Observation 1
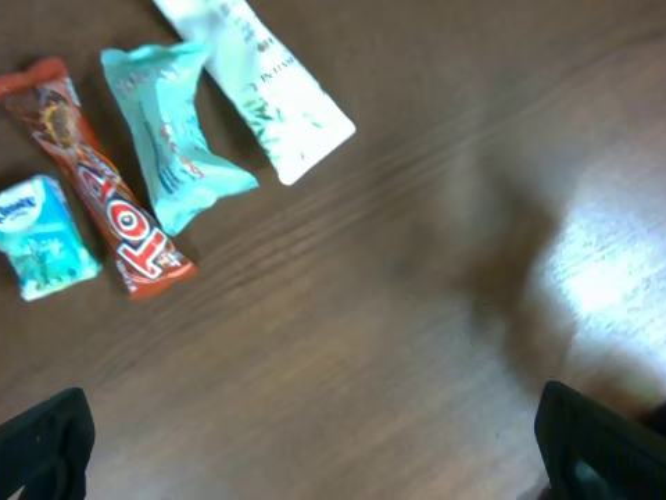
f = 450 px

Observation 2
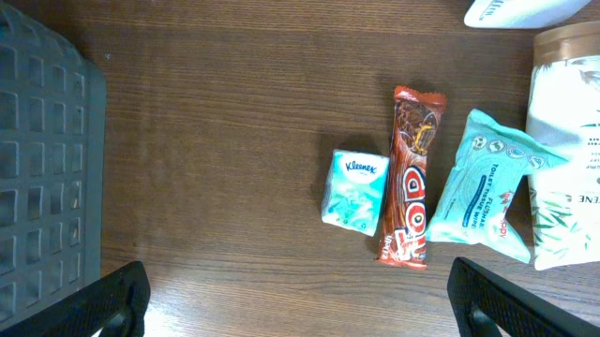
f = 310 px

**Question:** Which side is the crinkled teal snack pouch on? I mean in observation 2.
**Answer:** right

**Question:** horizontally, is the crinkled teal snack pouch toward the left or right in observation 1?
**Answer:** left

